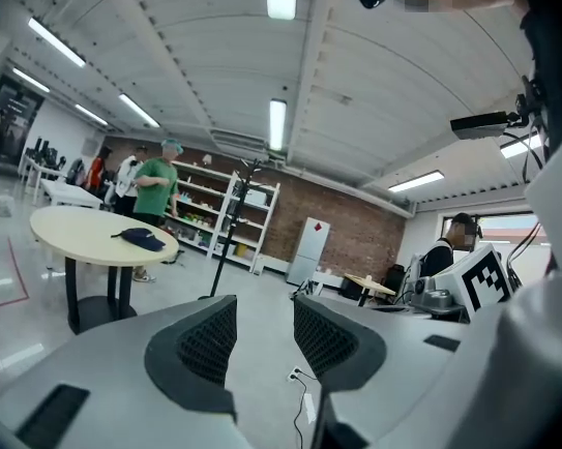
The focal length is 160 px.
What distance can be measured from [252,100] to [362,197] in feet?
11.012

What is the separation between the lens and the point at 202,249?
135.67 inches

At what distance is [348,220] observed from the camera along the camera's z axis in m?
3.984

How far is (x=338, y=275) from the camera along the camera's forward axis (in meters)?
3.943

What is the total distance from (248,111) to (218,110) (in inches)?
25.70

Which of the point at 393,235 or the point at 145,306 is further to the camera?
the point at 393,235

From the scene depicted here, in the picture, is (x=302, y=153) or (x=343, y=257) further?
(x=343, y=257)

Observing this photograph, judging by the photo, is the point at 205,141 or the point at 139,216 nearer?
the point at 139,216

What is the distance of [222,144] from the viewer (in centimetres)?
328.9

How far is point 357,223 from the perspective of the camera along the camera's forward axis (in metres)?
4.000

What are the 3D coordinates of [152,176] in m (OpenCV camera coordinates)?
(-1.312, -0.497, 1.271)

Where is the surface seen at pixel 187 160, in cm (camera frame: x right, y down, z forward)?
(-258.2, -179.6, 375.4)

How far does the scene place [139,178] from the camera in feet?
3.775

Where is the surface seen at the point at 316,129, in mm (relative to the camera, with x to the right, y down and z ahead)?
(627, -1608, 2428)

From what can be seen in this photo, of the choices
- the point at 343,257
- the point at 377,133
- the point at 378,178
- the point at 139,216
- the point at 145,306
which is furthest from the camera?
the point at 343,257

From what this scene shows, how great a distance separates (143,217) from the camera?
1297mm

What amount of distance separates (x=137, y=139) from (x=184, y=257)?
472.2 centimetres

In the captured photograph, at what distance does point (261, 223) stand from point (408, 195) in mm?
3849

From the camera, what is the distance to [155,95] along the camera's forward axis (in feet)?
6.595

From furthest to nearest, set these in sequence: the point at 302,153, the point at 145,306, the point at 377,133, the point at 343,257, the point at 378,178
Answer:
the point at 343,257 → the point at 302,153 → the point at 378,178 → the point at 377,133 → the point at 145,306

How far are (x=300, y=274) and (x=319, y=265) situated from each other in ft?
2.757

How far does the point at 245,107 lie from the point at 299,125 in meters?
0.998

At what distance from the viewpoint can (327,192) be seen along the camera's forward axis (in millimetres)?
3965
